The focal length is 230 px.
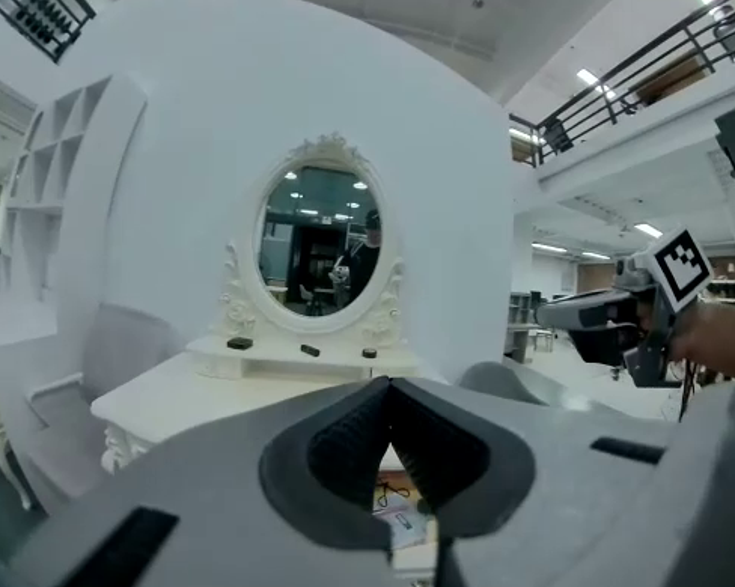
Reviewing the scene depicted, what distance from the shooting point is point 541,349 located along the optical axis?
14.222 ft

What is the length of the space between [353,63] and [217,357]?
1263 millimetres

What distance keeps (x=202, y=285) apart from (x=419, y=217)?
834 millimetres

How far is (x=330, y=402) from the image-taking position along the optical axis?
81 millimetres

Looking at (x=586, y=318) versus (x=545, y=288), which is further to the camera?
(x=545, y=288)

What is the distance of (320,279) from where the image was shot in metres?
0.798

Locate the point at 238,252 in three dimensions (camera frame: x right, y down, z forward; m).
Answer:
(-0.440, -0.133, 0.714)

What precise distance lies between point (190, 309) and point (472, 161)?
127.2cm

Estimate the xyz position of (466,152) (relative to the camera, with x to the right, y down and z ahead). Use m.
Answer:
(0.425, -0.607, 0.817)

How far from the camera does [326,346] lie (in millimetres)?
768

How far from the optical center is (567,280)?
4.703m

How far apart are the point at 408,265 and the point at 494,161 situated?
65.7 centimetres

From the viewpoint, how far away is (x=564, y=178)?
2.083m

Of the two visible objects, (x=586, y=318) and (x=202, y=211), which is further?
(x=202, y=211)

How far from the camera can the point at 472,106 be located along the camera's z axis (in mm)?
804

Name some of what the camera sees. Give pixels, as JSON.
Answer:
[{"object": "mirror", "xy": [321, 232]}]

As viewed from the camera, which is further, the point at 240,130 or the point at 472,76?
the point at 472,76

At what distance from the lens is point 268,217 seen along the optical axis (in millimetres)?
749
